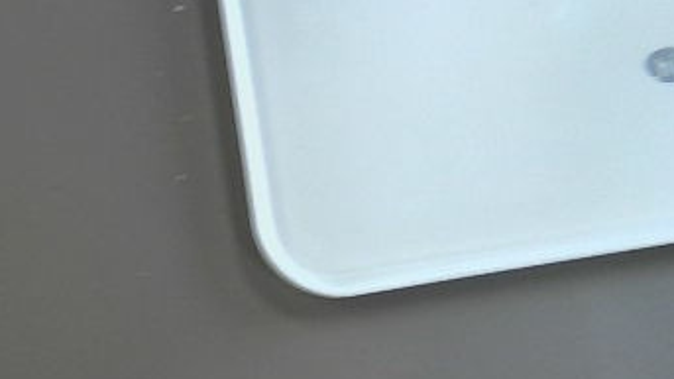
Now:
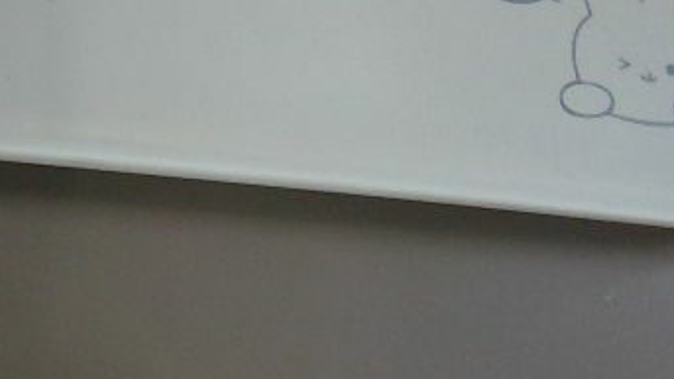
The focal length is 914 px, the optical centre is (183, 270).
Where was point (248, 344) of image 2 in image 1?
[552, 374]
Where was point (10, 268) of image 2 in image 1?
[388, 360]
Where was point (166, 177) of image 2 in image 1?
[470, 272]
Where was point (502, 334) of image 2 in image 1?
out of view
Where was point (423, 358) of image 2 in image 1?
[668, 354]
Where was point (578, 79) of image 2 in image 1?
out of view
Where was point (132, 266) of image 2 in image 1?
[464, 339]
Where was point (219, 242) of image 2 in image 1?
[516, 308]
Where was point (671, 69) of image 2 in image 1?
out of view
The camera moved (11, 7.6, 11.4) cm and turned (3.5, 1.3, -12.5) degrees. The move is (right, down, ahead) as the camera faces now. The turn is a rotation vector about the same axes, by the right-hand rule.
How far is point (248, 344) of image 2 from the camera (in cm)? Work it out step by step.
Match in image 1: (552, 374)
Lens distortion: small
Corrected for the turn = (552, 374) rotated by (-3.5, -1.3, 12.5) degrees = (495, 505)
Disparity in x = 495 − 248 = 247 px
Pixels from centre = 495 − 183 = 312 px
Depth = (focal length × move right − pixels from centre × move ahead) ÷ disparity = (914 × 11 − 312 × 11.4) ÷ 247 = (10054 − 3556.8) ÷ 247 = 6497.2 ÷ 247 = 26.3 cm
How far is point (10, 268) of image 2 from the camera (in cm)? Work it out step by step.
Match in image 1: (388, 360)
Lens distortion: small
Corrected for the turn = (388, 360) rotated by (-3.5, -1.3, 12.5) degrees = (338, 456)
Disparity in x = 338 − 10 = 328 px
Pixels from centre = 338 − 183 = 155 px
Depth = (focal length × move right − pixels from centre × move ahead) ÷ disparity = (914 × 11 − 155 × 11.4) ÷ 328 = (10054 − 1767) ÷ 328 = 8287 ÷ 328 = 25.3 cm
